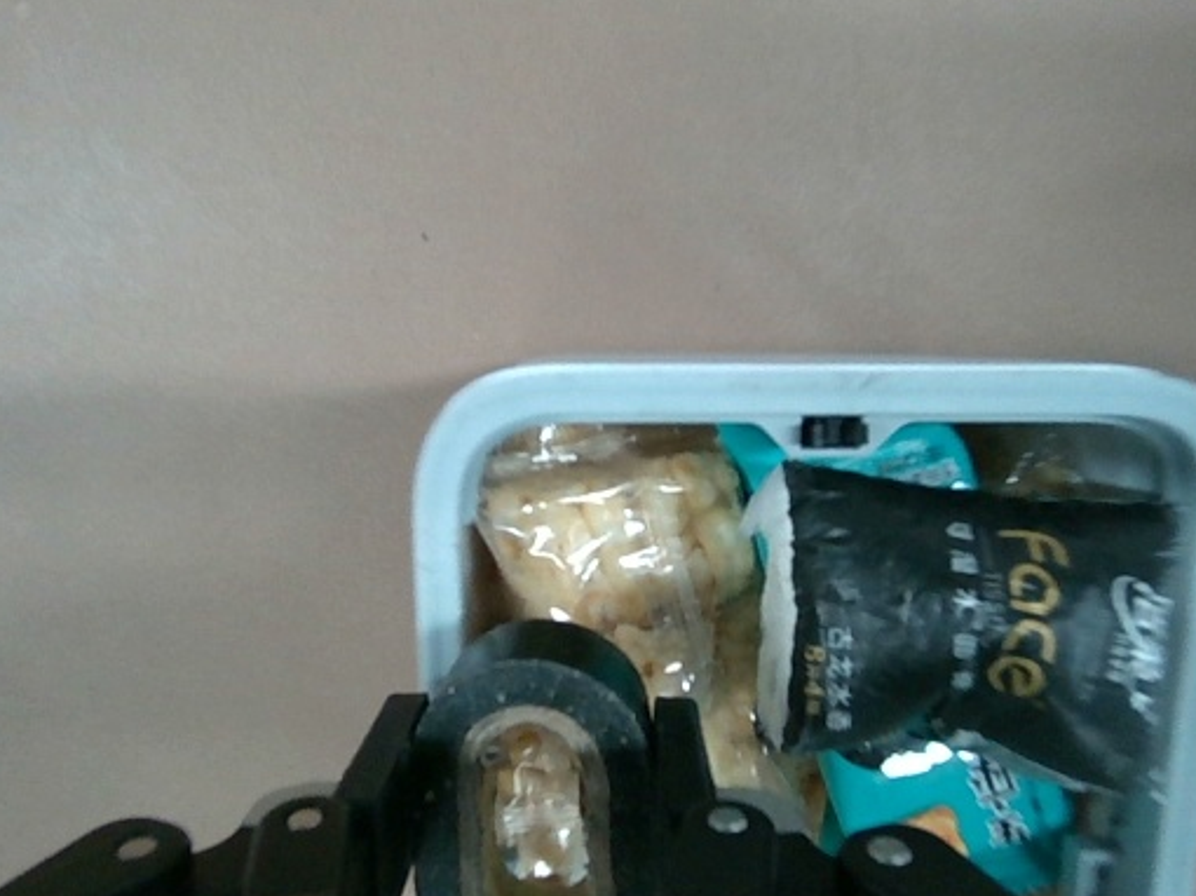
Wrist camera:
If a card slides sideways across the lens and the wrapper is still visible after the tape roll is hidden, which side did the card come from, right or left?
left

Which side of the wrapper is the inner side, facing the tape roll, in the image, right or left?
left

